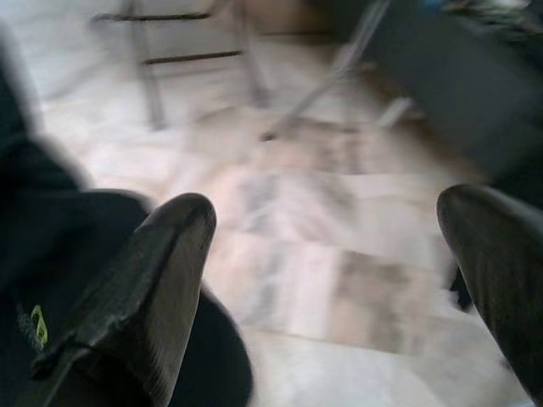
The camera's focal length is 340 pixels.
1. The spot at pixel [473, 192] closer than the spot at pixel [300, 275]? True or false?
True
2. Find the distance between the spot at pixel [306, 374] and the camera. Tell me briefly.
Around 87.8 cm.
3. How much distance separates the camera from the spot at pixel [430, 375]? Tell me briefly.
I'd estimate 96.2 cm.
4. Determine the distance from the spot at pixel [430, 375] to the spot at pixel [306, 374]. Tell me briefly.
About 36.9 cm.
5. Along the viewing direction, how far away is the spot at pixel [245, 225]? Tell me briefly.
Somewhere near 102.9 cm.
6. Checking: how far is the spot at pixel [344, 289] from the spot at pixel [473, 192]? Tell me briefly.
The distance is about 98.4 cm.
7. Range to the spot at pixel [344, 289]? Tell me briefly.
That's 102.2 cm.
